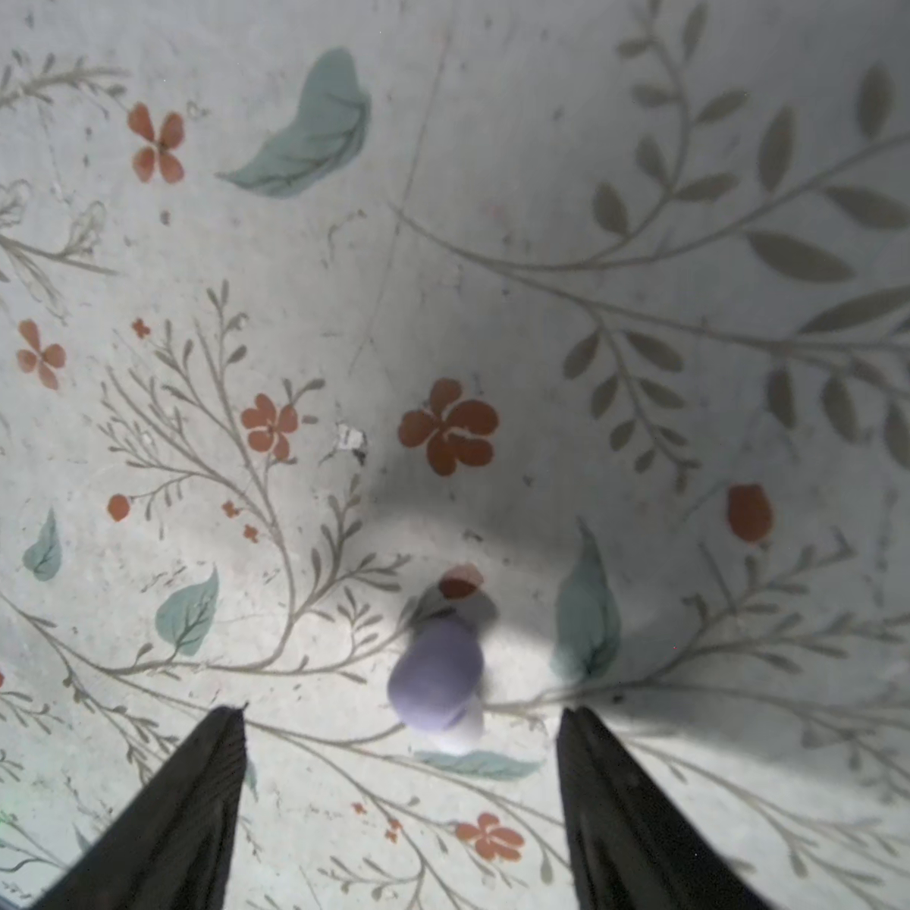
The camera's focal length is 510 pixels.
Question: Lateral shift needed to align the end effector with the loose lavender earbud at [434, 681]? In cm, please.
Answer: Right by 0.5 centimetres.

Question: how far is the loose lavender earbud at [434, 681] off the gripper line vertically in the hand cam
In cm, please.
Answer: Up by 0.6 centimetres.

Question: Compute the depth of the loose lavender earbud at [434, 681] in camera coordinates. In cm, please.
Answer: 9.9 centimetres.

